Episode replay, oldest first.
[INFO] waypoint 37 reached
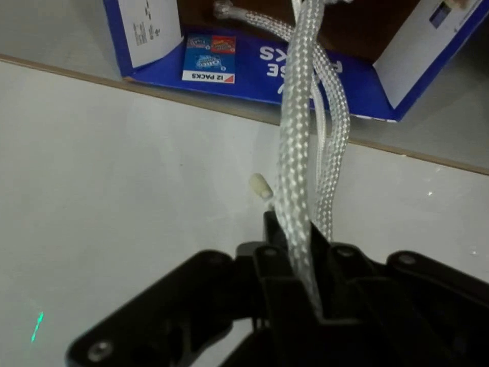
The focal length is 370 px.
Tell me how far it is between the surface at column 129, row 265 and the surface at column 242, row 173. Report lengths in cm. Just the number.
11.4
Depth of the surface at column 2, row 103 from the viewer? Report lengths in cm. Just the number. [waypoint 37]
28.5
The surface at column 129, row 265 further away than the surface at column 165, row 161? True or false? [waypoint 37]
False
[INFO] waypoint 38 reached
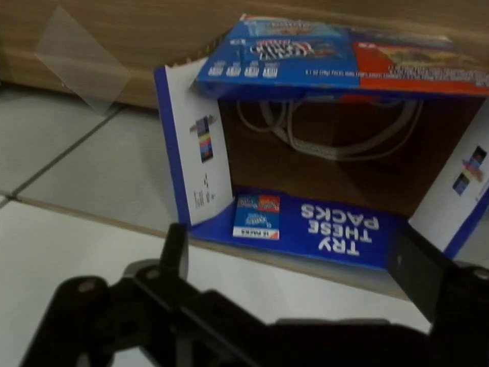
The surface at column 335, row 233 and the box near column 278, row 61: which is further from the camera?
surface at column 335, row 233
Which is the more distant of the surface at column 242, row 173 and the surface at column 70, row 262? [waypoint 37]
surface at column 242, row 173
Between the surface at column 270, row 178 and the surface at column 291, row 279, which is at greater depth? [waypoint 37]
surface at column 270, row 178
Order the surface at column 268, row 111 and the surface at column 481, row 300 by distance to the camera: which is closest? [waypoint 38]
surface at column 481, row 300
